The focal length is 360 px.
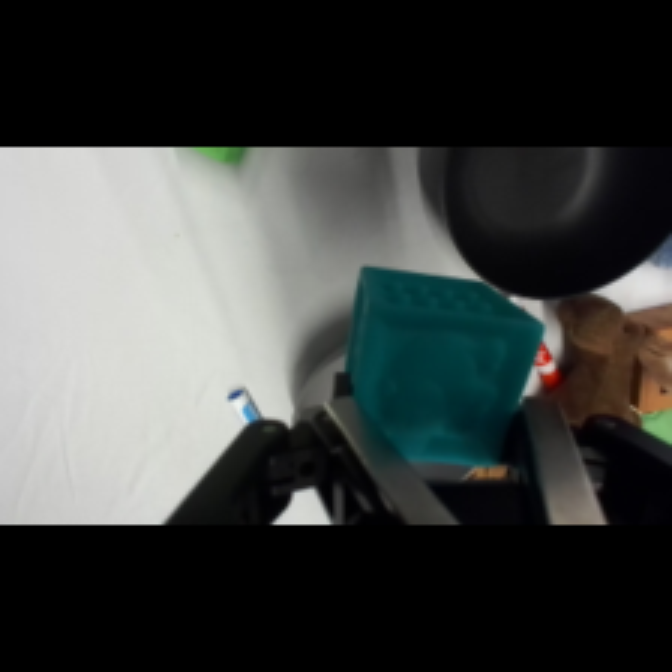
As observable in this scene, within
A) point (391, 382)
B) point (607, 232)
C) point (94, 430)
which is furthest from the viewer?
point (94, 430)

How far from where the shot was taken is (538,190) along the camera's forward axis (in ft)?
0.963

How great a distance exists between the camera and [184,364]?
348 millimetres

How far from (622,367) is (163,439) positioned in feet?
1.423

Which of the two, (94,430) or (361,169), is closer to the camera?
(361,169)

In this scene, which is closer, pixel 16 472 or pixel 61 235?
pixel 61 235

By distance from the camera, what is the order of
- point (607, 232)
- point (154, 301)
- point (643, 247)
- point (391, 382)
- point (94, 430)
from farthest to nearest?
point (94, 430), point (154, 301), point (607, 232), point (643, 247), point (391, 382)

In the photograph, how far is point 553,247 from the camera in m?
0.300

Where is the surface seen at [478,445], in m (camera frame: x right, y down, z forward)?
(0.046, 0.034, 0.118)

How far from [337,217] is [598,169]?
20.9 cm

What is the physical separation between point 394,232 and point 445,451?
0.228 m

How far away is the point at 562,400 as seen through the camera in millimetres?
335

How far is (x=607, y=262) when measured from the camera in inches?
10.75

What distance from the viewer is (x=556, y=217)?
300mm

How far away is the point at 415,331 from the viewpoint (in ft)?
0.351

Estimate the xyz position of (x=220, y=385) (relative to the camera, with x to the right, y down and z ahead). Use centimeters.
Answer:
(-11.5, 4.4, 35.7)

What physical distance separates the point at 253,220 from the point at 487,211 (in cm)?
19.3

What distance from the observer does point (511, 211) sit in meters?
0.299

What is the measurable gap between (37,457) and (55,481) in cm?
3.4

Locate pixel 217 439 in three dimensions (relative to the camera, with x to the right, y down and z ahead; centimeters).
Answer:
(-12.6, 10.4, 38.2)

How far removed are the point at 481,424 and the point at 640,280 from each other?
12.72 inches

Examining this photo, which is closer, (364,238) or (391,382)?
(391,382)

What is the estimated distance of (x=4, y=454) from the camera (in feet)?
1.248
